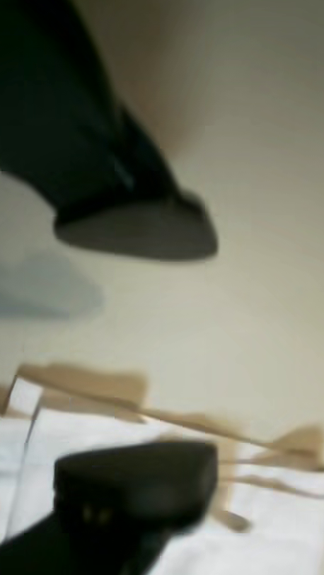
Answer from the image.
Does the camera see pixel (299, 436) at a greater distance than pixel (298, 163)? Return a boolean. false
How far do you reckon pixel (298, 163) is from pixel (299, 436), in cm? 18.4
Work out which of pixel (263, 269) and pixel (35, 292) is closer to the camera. pixel (35, 292)
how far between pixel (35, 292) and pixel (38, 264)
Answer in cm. 1.6
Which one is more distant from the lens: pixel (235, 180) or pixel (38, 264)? pixel (235, 180)
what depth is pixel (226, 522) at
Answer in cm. 21.7
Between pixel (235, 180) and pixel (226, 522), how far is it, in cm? 21.9
